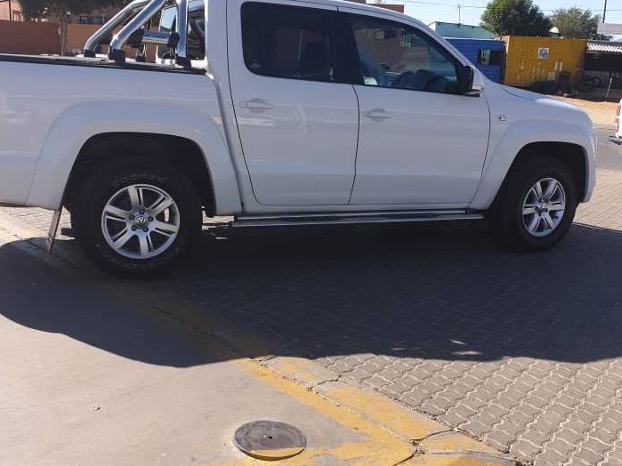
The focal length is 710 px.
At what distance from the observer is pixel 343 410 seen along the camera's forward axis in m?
3.54

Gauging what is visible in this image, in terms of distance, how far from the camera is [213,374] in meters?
3.85

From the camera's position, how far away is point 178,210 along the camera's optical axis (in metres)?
5.16

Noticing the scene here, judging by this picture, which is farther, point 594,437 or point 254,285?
point 254,285

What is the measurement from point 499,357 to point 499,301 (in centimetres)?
108

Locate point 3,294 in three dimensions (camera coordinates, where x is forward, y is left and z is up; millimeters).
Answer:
(4907, 2130, -428)

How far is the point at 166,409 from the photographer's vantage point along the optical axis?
3.46 meters

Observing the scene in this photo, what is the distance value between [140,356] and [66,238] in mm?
2611

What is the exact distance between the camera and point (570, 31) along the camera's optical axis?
77938 millimetres

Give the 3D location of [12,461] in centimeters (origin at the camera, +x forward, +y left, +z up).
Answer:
(296, 125, -96)

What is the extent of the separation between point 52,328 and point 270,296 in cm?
151

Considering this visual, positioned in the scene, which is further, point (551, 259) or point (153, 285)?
point (551, 259)

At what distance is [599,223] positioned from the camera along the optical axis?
8228 millimetres

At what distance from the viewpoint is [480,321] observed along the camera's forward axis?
4871mm

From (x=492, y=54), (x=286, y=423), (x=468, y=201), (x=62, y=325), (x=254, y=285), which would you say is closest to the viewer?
(x=286, y=423)

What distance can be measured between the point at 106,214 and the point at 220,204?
83cm

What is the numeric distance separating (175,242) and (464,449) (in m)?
2.73

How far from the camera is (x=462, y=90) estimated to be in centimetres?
593

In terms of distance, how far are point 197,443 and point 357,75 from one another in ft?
11.2

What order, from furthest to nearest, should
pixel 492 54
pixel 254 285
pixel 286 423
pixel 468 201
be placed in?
pixel 492 54 → pixel 468 201 → pixel 254 285 → pixel 286 423

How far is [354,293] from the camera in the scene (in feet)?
17.4

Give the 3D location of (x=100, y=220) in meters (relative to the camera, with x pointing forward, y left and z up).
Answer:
(4.96, 1.47, 0.09)

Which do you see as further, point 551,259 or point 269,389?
point 551,259
